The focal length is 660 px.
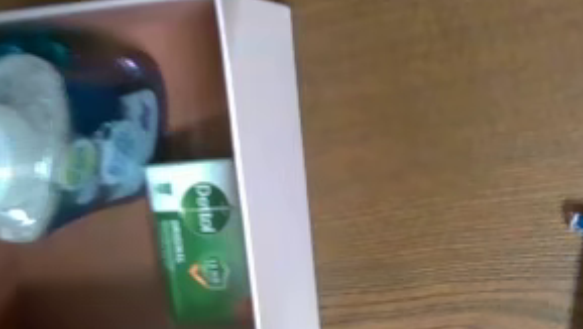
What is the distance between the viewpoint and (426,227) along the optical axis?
34.0 cm

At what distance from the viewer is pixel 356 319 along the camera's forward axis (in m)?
0.36

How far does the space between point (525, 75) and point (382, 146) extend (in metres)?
0.08

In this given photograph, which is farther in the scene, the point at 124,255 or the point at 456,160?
the point at 124,255

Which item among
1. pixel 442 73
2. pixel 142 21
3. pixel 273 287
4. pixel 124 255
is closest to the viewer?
pixel 273 287

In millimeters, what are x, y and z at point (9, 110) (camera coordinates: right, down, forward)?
(-113, -22, 270)

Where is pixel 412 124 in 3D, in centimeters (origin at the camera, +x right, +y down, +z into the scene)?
(6.3, -2.1, 33.5)

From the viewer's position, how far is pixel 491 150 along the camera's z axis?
1.065ft

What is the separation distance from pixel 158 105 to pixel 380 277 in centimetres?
15.1

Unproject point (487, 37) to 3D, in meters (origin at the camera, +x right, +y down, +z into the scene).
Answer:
(0.097, -0.063, 0.318)

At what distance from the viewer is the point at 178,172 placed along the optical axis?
0.34 m

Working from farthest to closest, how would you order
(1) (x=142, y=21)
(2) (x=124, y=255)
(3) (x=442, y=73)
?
(2) (x=124, y=255)
(1) (x=142, y=21)
(3) (x=442, y=73)

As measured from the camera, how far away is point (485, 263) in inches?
13.13

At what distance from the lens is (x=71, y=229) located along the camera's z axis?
1.315 feet

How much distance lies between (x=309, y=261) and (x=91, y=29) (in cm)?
16.8

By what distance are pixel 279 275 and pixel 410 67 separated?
0.404ft

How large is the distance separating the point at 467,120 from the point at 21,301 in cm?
29.0

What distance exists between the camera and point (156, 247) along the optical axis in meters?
0.39

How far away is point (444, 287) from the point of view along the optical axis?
34.2cm

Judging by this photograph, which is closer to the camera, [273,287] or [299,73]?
[273,287]

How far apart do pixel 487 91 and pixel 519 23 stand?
1.43 inches

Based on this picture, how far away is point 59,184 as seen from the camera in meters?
0.29
